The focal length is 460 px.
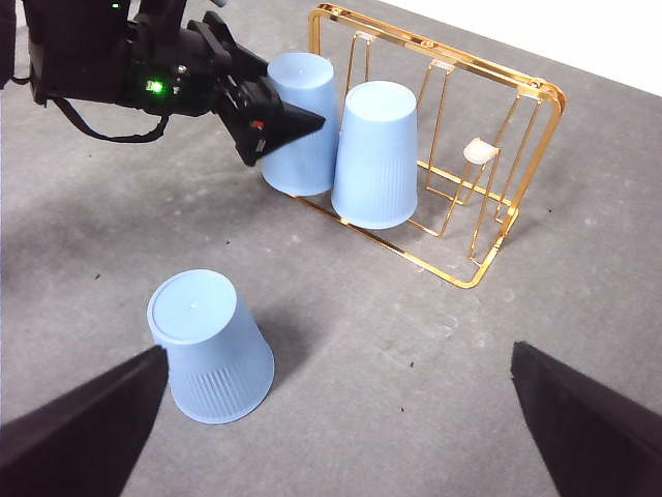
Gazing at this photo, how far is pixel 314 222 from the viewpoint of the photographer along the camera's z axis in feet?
1.601

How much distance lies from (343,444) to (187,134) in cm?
40.8

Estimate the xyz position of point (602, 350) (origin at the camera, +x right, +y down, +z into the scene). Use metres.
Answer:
(0.225, 0.089, 0.401)

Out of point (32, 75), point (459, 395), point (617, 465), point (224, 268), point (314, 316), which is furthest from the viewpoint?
point (224, 268)

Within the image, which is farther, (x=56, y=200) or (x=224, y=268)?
(x=56, y=200)

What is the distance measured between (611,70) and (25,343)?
2.515 feet

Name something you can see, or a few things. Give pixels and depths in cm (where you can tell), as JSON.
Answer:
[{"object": "holder", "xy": [516, 176]}, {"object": "desk cup", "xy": [206, 357], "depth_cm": 29.4}]

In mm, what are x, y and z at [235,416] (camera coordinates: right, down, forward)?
(-80, 130, 359)

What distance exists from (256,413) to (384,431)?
0.101 metres

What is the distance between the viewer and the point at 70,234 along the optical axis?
1.556 ft

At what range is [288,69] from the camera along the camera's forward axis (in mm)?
396

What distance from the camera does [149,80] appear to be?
1.070 feet

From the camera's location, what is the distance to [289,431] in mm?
358

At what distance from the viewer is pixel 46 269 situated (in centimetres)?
44.8

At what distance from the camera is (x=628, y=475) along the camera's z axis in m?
0.080

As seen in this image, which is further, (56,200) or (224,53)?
(56,200)

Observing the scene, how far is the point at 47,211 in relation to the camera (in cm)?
49.2

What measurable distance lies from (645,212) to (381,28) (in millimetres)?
343
